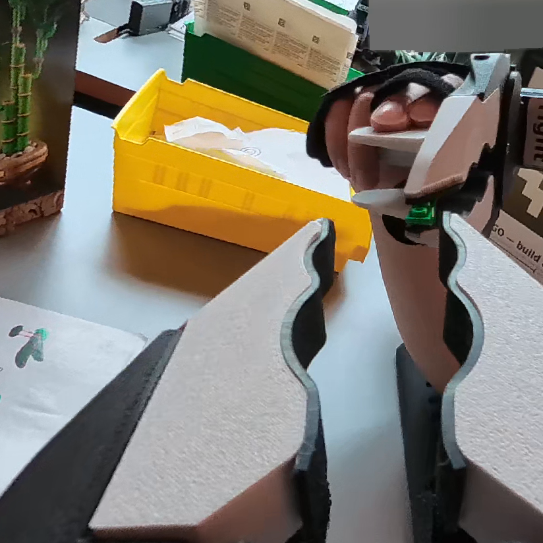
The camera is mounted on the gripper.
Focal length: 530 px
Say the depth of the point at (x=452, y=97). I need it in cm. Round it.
Looks like 20 centimetres.

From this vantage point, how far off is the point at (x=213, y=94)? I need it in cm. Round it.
Looks like 74 centimetres.

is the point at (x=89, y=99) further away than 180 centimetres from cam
No.

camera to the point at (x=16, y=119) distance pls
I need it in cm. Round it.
Close to 50 centimetres.

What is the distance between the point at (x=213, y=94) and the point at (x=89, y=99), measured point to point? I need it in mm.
They're about 248 millimetres apart.

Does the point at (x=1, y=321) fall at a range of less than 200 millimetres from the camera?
No.

